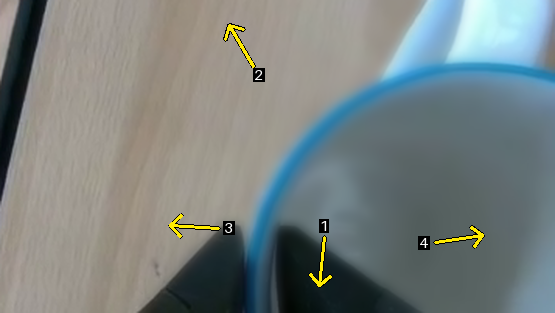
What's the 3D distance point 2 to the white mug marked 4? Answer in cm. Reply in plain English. Point 2 and the white mug marked 4 are 11.7 cm apart.
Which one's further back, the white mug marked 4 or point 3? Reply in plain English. Between point 3 and the white mug marked 4, the one that lies farther from the camera is point 3.
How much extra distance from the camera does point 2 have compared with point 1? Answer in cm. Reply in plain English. The difference in camera distance, point 2 minus point 1, is 11.7 cm.
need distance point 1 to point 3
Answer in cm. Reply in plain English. distance from point 1 to point 3 is roughly 12.2 cm
